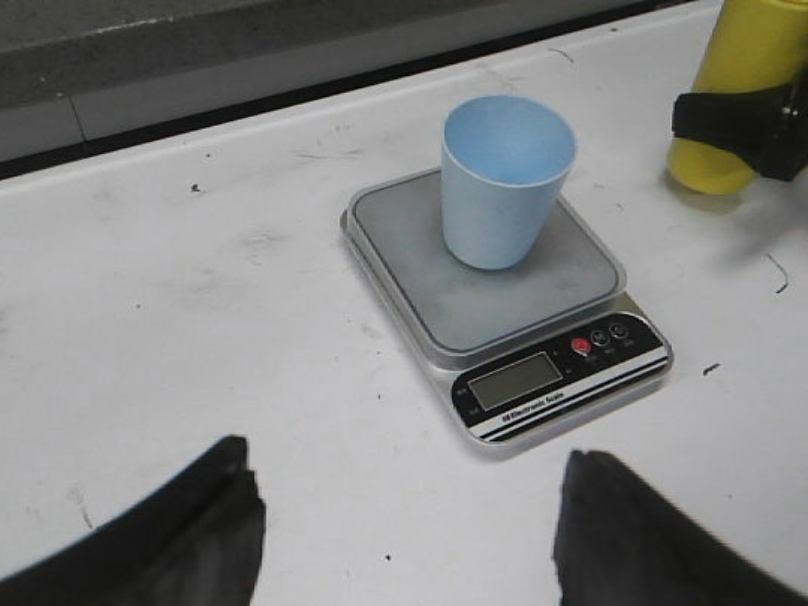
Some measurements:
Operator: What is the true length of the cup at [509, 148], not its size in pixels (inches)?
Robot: close to 3.9 in
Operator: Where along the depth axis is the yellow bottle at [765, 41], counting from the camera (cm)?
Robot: Close to 45.4 cm.
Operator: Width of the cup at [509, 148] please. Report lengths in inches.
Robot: Around 2.7 in, I'd say.
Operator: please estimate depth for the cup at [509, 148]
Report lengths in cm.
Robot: It's about 44.3 cm away.
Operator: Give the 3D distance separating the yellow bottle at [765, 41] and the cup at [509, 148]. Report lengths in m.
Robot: About 0.172 m apart.
